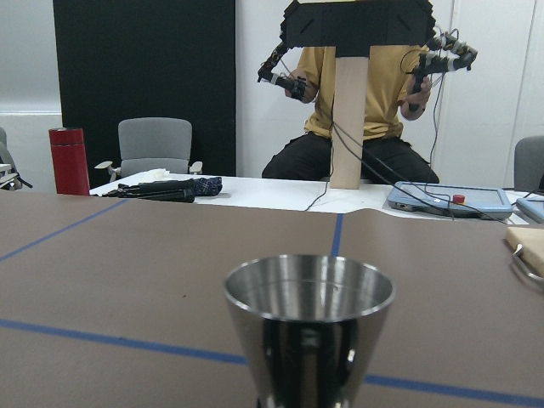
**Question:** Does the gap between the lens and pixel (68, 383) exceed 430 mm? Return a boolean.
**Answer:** false

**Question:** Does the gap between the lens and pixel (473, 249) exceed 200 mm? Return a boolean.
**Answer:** true

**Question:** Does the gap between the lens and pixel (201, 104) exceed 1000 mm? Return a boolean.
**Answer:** true

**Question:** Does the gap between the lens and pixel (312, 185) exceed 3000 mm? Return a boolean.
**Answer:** false

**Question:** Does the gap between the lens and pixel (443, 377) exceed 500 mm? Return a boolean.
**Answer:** false

